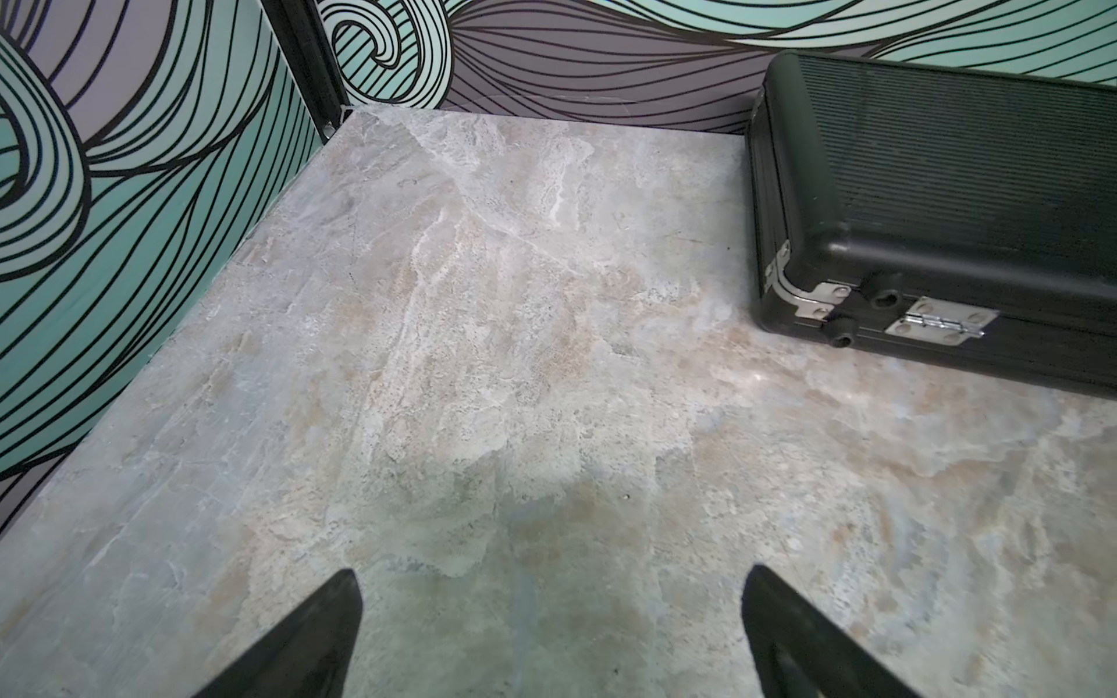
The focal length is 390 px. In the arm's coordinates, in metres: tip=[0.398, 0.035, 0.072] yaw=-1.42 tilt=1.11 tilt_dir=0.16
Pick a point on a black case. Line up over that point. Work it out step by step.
Black case: at (936, 180)
Where the gripper would land: (553, 611)
Error right in the picture ~ 0.191 m
Error up in the picture ~ 0.165 m
Picture right, in the arm's axes = (cos(yaw), sin(yaw)) = (cos(-1.42), sin(-1.42)) = (0.150, -0.989)
Picture up, in the arm's axes = (-sin(yaw), cos(yaw)) = (0.989, 0.150)
Move = error right * picture right + error up * picture up = 0.191 * (0.150, -0.989) + 0.165 * (0.989, 0.150) = (0.192, -0.164) m
New position = tip + move = (0.398, 0.035) + (0.192, -0.164) = (0.590, -0.129) m
Length of the move = sqrt(0.192**2 + (-0.164)**2) = 0.253 m
Lined up already (within 0.02 m)? 0.253 >= 0.02, so no
